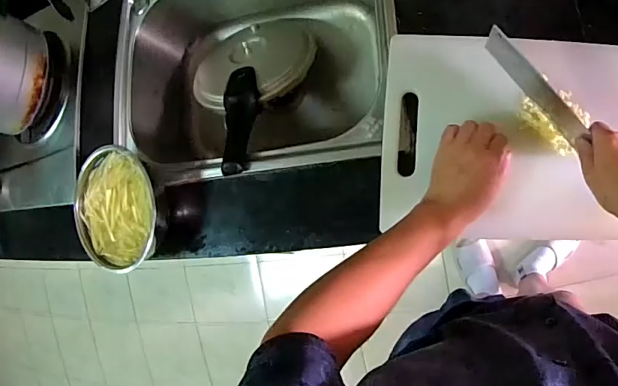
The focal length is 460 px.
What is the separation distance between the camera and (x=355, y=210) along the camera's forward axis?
2.062 ft

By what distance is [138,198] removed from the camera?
68.2 centimetres

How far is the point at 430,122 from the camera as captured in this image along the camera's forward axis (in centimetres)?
58.5

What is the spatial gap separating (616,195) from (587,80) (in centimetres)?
21.8

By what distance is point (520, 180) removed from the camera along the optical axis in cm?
109.8

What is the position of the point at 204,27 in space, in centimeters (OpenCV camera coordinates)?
(-23.3, -32.3, 89.5)

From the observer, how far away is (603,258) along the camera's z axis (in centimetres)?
110.0

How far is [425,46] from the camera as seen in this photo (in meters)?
0.582

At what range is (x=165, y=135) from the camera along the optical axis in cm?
89.0

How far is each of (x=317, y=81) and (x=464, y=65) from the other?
1.205 ft

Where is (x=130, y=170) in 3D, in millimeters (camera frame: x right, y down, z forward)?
(-289, -26, 695)

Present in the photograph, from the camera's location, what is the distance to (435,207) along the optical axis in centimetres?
50.3

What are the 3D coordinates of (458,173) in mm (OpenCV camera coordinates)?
(169, -22, 503)

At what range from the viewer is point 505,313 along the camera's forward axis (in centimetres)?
44.1
